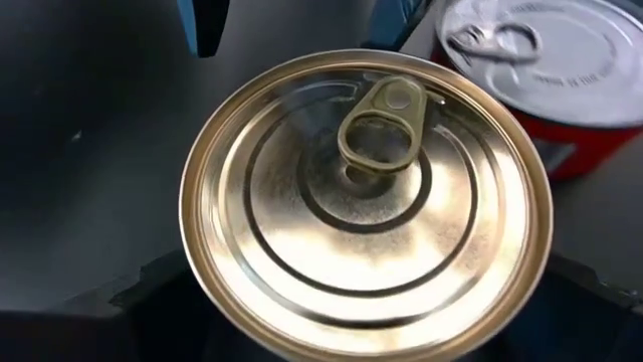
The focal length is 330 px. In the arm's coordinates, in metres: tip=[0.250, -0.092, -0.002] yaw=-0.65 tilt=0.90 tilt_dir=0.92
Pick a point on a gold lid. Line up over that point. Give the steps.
Gold lid: pixel (367, 205)
Where the gripper would land: (354, 241)
Error right in the picture ≈ 0.000 m
Error up in the picture ≈ -0.002 m
Picture right, in the arm's axes = (cos(yaw), sin(yaw)) = (cos(-0.65), sin(-0.65)) = (0.796, -0.605)
Picture up, in the arm's axes = (-sin(yaw), cos(yaw)) = (0.605, 0.796)
Move = error right × picture right + error up × picture up = 0.000 × (0.796, -0.605) + (-0.002) × (0.605, 0.796) = (-0.001, -0.002) m
Target = tip + move = (0.250, -0.092) + (-0.001, -0.002) = (0.249, -0.094) m
Distance to move = √((-0.001)² + (-0.002)²) = 0.002 m
Lined up already (within 0.02 m)? 0.002 < 0.02, so yes
